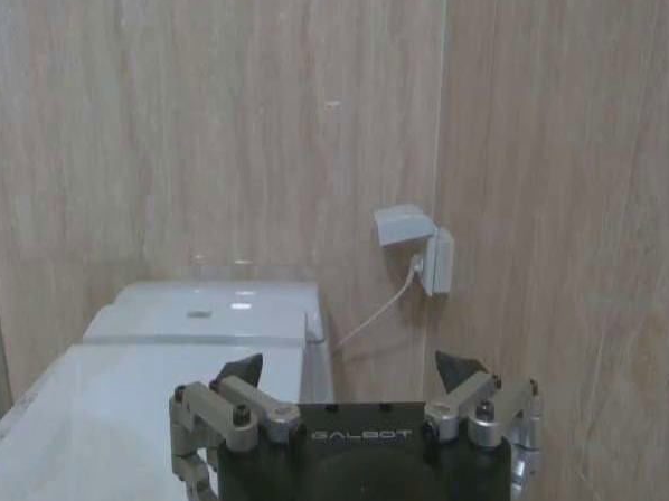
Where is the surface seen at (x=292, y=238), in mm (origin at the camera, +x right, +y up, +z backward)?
(-101, 21, -881)

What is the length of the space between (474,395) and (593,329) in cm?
30.8

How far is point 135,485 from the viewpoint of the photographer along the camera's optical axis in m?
0.443

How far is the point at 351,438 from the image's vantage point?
0.130 metres

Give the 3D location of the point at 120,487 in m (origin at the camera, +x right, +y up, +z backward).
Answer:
(-0.262, -0.217, -0.442)

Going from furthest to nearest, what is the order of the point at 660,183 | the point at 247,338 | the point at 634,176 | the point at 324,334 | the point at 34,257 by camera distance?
the point at 34,257, the point at 324,334, the point at 247,338, the point at 634,176, the point at 660,183

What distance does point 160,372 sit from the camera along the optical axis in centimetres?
55.1

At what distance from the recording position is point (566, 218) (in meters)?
0.414

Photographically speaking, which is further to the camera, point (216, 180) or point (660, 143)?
point (216, 180)

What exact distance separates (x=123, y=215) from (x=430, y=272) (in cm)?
71.2

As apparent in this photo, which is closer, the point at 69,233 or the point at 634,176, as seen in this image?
the point at 634,176

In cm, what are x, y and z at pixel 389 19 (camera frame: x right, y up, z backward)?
(12.1, 38.0, -80.0)

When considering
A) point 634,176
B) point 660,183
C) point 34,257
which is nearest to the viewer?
point 660,183

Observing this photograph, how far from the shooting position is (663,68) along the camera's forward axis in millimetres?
305

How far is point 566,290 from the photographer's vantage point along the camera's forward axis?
16.14 inches

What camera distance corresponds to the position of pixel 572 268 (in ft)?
1.322

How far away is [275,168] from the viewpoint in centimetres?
85.0

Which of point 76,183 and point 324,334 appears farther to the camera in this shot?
point 76,183

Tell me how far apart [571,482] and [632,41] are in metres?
0.342

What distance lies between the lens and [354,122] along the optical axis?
0.835 m

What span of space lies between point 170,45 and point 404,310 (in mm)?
709

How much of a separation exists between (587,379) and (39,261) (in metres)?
1.104

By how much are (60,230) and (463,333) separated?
928mm
